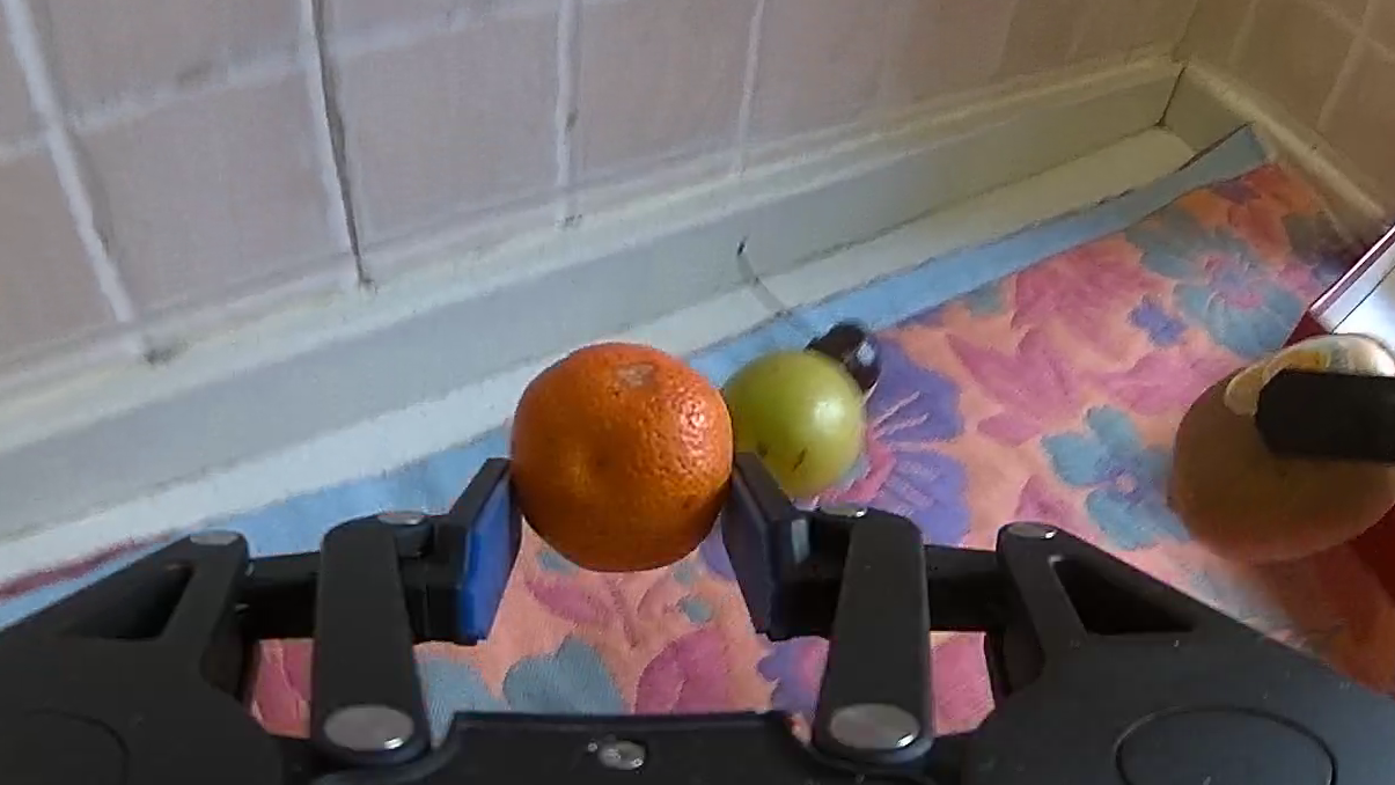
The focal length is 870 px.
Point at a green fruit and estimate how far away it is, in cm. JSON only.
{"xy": [808, 416], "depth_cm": 24.7}
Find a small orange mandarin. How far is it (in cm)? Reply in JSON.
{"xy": [623, 453], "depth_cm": 13.5}
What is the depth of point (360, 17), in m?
0.221
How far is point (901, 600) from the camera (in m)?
0.080
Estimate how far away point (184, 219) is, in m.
0.228
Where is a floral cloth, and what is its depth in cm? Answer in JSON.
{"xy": [1022, 375], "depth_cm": 31.1}
